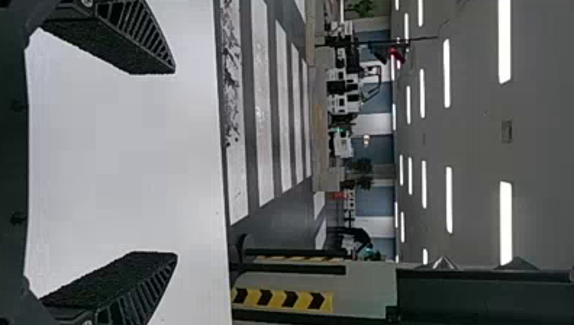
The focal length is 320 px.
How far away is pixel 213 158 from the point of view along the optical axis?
58.8cm

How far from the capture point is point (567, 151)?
2541 millimetres

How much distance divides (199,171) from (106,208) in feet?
0.663

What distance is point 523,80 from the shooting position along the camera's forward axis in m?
3.173

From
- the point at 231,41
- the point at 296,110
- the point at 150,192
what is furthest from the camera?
the point at 296,110

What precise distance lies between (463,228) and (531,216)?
228.8 centimetres

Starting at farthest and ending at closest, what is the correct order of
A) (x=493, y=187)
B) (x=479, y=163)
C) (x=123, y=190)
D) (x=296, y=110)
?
(x=296, y=110), (x=479, y=163), (x=493, y=187), (x=123, y=190)

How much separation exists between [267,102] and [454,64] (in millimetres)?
3854

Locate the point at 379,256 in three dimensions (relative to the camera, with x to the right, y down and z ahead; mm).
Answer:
(3019, 3068, 10267)

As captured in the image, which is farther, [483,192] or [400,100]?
[400,100]

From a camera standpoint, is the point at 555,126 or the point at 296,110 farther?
the point at 296,110

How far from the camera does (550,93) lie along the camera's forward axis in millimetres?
2758

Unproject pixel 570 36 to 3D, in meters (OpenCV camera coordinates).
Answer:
(2.288, -1.014, 2.485)

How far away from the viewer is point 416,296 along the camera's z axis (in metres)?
1.415

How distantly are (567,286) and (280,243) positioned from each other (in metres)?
2.991

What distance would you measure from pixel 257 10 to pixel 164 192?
10.701 ft

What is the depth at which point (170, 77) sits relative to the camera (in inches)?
18.21

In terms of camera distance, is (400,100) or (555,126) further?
(400,100)

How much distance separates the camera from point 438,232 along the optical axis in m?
6.881

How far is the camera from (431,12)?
688.3 centimetres

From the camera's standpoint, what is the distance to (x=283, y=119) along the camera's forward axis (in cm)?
428.6

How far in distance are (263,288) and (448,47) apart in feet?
18.386

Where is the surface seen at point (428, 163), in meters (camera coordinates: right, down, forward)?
(3.524, 0.018, 7.775)
